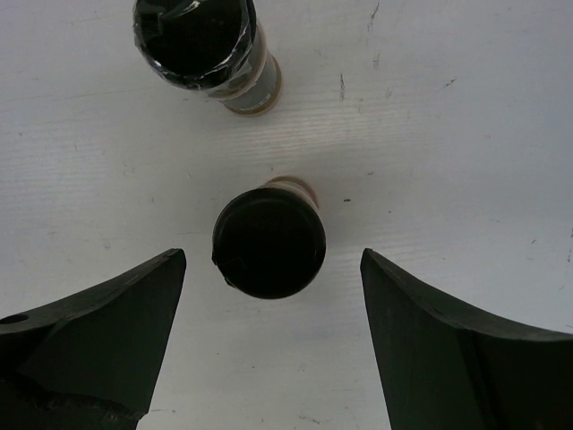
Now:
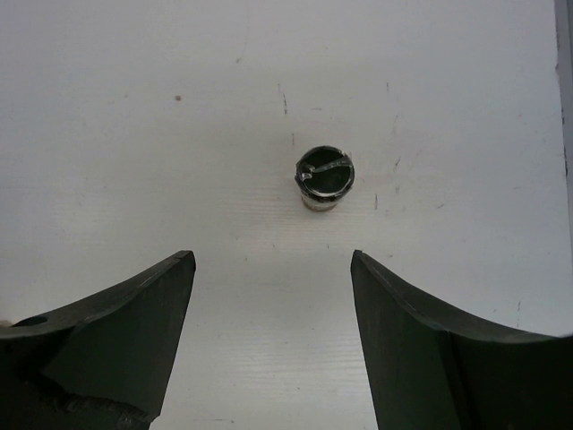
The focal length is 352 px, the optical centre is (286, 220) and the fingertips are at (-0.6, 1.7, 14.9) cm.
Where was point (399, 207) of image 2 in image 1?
[381, 91]
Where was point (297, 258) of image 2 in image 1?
[228, 191]
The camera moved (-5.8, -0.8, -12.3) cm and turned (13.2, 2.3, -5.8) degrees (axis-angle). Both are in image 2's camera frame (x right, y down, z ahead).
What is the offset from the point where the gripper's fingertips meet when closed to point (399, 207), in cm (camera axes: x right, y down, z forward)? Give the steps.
Same point in image 1: (381, 91)
Lens distortion: small
Without the rotation = (381, 91) rotated by (-13.2, -2.3, 5.8) degrees = (369, 187)
Parallax in x = 369 - 399 = -30 px
Pixels from centre = 369 - 286 = 83 px
Depth = (focal length * move right - pixels from centre * move ahead) / parallax = (352 * (-5.8) - 83 * (-12.3)) / (-30) = (-2041.6 - (-1020.9)) / (-30) = -1020.7 / (-30) = 34.0 cm
Right of the camera = (x - centre x) * depth / focal length = (399 - 286) * 34.0 / 352 = 10.9 cm
Down from the camera = (y - centre y) * depth / focal length = (207 - 220) * 34.0 / 352 = -1.3 cm
Offset = (right, down, depth) - fingertips = (10.9, -1.3, 34.0) - (-0.6, 1.7, 14.9) = (11.5, -3.0, 19.1) cm
If I closed now, would that point be between the fingertips? no
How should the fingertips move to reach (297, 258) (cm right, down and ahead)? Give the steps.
Same point in image 1: (228, 191)
Lens distortion: small
Without the rotation = (228, 191) rotated by (-13.2, -2.3, 5.8) degrees = (212, 266)
Parallax in x = 212 - 297 = -85 px
Pixels from centre = 212 - 286 = -74 px
Depth = (focal length * move right - pixels from centre * move ahead) / parallax = (352 * (-5.8) - (-74) * (-12.3)) / (-85) = (-2041.6 - 910.2) / (-85) = -2951.8 / (-85) = 34.7 cm
Right of the camera = (x - centre x) * depth / focal length = (297 - 286) * 34.7 / 352 = 1.1 cm
Down from the camera = (y - centre y) * depth / focal length = (258 - 220) * 34.7 / 352 = 3.7 cm
Offset = (right, down, depth) - fingertips = (1.1, 3.7, 34.7) - (-0.6, 1.7, 14.9) = (1.7, 2.0, 19.8) cm
If I closed now, would that point be between the fingertips? no
